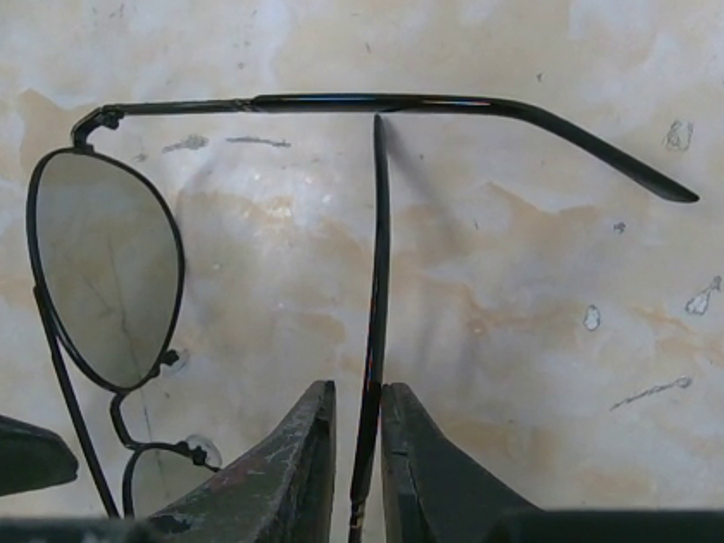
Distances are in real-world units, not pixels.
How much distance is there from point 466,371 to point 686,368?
2.03 inches

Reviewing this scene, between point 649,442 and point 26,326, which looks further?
point 26,326

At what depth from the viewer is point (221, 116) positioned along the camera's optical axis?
195mm

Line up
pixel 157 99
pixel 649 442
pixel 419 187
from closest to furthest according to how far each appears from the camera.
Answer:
pixel 649 442, pixel 419 187, pixel 157 99

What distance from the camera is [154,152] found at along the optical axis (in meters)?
0.201

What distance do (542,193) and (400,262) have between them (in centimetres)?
3.9

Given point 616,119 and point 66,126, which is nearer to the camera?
point 616,119

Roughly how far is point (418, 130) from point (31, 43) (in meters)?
0.130

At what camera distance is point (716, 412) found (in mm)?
151

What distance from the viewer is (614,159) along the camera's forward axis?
16.2 cm

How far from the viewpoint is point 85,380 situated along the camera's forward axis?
203 millimetres

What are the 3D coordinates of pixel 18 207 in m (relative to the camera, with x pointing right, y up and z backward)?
(-0.108, 0.020, -0.215)

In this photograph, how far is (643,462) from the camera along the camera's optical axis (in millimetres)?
155

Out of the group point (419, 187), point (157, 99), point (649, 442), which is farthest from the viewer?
point (157, 99)

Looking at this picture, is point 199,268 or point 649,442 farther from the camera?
point 199,268

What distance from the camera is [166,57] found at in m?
0.201

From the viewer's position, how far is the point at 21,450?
133 millimetres

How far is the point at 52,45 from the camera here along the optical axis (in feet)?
0.702

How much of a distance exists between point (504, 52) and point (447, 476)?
119 mm

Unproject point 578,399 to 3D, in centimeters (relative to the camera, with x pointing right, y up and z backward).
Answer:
(5.2, -3.1, -16.1)

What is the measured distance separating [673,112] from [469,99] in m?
0.049

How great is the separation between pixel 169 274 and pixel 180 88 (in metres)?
0.054

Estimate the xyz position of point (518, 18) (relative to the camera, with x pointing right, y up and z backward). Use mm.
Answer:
(39, 63, -171)
